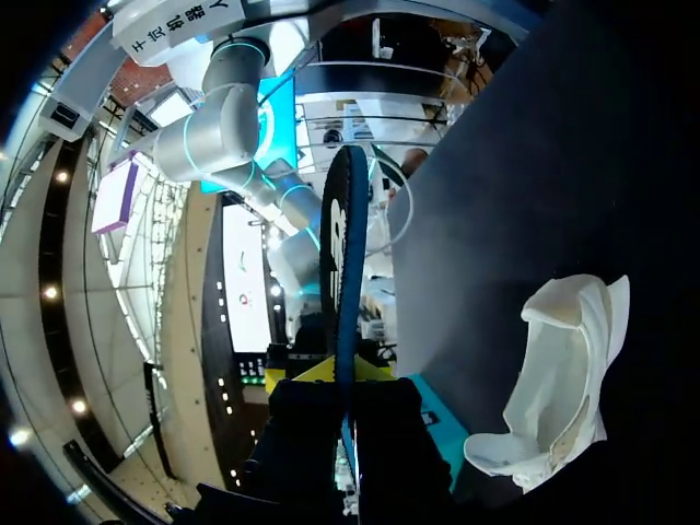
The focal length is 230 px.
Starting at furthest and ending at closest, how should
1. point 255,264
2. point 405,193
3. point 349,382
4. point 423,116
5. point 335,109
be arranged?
point 255,264
point 335,109
point 423,116
point 405,193
point 349,382

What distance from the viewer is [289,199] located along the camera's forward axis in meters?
0.513

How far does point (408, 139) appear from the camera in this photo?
5.960 ft

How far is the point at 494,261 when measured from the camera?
0.319m

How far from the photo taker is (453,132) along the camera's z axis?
37.5 centimetres

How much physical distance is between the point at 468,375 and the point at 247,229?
6828 millimetres

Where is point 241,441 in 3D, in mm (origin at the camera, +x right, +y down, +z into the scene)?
(-3350, 5442, 5166)

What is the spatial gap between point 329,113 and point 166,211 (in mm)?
4774

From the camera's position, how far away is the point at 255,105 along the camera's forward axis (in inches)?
11.72

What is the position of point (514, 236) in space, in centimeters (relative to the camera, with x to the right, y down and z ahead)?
(23.7, -4.4, 26.6)

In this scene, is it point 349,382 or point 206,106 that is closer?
point 349,382

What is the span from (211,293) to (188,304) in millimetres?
1177

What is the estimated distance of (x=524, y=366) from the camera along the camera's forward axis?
0.152 meters

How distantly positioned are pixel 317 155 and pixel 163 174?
4.167 meters

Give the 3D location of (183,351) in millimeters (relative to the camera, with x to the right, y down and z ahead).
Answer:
(-4257, 2164, 4585)

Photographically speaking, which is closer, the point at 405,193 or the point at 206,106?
the point at 206,106

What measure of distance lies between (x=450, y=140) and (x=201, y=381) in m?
6.572

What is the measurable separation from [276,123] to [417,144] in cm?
91.2

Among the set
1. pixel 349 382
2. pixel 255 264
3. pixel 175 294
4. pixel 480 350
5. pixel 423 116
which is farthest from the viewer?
pixel 255 264

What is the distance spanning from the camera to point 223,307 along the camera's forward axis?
642.4cm

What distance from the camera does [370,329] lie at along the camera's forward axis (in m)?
2.564

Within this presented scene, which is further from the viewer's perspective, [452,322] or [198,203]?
[198,203]

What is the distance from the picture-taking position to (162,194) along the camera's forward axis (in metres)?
4.176
